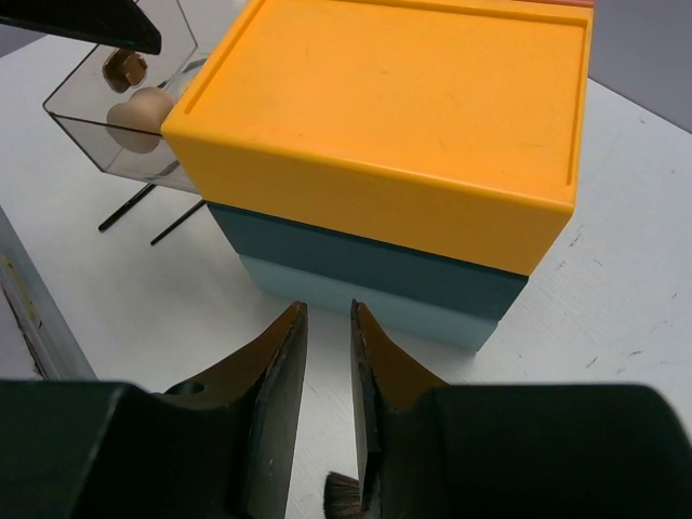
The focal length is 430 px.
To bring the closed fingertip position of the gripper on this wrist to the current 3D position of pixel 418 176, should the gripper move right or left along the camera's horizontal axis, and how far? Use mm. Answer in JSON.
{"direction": "right", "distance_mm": 43}

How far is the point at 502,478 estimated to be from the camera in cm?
2.9

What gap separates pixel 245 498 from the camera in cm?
7.4

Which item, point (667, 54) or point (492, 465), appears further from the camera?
point (667, 54)

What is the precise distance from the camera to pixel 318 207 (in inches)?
10.51

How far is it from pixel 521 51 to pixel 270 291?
11.98 inches

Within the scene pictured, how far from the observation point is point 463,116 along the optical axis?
0.23 m

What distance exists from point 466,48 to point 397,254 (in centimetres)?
13.7

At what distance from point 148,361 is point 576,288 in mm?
442

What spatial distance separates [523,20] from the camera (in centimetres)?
27.0

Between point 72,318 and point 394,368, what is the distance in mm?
477

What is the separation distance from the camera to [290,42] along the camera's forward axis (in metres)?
0.28

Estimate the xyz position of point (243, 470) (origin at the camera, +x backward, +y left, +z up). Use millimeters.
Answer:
(-70, 17, -34)

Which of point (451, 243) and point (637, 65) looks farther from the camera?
point (637, 65)

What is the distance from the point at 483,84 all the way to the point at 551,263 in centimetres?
26.6

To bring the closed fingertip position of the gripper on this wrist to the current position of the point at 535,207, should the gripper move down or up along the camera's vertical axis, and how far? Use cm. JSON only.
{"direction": "up", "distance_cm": 4.5}

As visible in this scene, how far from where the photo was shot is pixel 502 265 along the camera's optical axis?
25.6cm

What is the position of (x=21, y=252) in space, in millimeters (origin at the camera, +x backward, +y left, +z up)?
(-499, 388, 16)

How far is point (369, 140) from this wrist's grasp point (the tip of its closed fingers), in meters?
0.12

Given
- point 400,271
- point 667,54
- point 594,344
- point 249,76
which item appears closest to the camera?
point 249,76

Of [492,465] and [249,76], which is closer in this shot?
[492,465]

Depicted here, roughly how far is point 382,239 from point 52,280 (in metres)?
0.41

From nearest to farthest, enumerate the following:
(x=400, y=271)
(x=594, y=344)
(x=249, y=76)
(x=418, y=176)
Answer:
(x=418, y=176), (x=249, y=76), (x=400, y=271), (x=594, y=344)

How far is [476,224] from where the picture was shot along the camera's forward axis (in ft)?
0.75

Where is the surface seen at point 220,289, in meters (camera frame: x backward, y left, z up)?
(-0.457, 0.137, -0.025)

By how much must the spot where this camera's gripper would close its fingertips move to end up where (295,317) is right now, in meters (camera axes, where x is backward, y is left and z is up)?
(0.018, 0.009, 0.001)

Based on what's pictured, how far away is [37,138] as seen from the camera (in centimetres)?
58.7
